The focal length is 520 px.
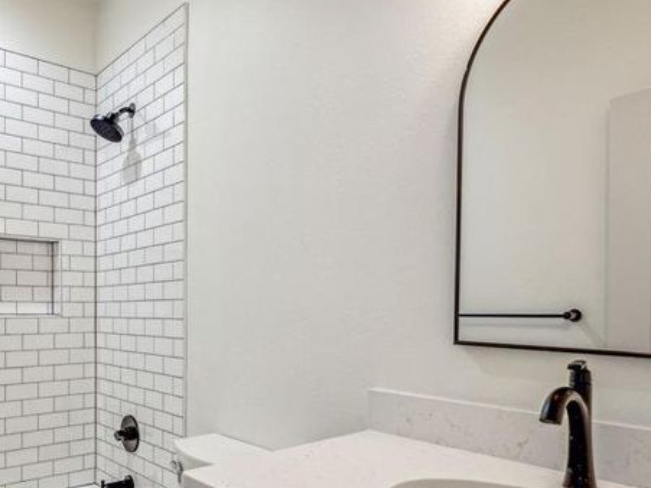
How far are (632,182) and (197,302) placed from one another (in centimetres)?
138

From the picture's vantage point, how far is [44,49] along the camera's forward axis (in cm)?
249

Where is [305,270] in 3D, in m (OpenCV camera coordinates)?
(-0.07, 0.09, 1.63)

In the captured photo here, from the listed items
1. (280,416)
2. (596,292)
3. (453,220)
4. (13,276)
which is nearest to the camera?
(596,292)

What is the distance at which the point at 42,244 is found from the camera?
7.92 ft

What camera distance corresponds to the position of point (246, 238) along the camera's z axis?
71.7 inches

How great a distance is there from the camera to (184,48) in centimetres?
215

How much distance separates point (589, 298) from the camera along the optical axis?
115 centimetres

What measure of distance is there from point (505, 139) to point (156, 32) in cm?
167

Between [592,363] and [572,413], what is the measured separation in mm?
168

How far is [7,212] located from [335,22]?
1.68 m

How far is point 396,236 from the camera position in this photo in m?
1.44

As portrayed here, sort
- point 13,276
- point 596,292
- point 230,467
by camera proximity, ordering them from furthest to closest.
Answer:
point 13,276 → point 596,292 → point 230,467

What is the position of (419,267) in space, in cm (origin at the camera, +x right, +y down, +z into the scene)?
(22, 7, 139)

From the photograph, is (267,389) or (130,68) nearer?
(267,389)

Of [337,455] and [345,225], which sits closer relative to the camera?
[337,455]

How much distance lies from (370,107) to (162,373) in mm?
1332

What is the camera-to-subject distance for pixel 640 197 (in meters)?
1.12

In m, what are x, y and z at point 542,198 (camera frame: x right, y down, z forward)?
(0.43, -0.08, 1.24)

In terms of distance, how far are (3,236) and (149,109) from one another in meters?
0.91

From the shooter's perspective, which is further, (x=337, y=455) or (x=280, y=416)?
(x=280, y=416)

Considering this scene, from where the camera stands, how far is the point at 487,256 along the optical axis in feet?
4.21

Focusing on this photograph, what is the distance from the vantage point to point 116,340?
2.39 meters
